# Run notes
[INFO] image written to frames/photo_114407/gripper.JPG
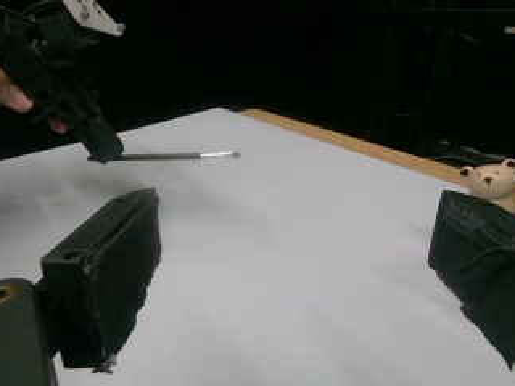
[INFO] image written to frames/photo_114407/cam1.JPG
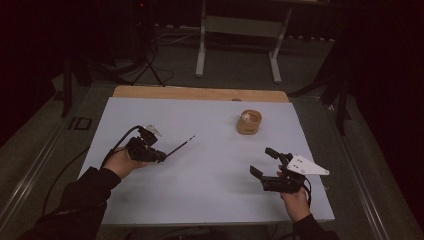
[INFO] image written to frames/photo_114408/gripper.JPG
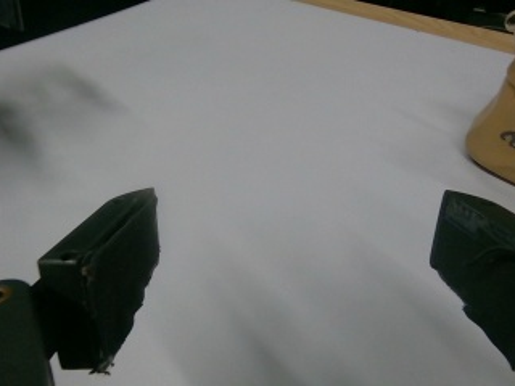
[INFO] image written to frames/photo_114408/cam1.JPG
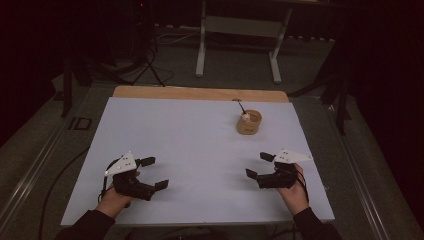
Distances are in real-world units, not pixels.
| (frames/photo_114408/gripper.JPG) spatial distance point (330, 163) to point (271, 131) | 6 cm. |
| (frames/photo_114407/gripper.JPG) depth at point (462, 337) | 24 cm. |
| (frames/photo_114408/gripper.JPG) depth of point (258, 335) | 17 cm. |
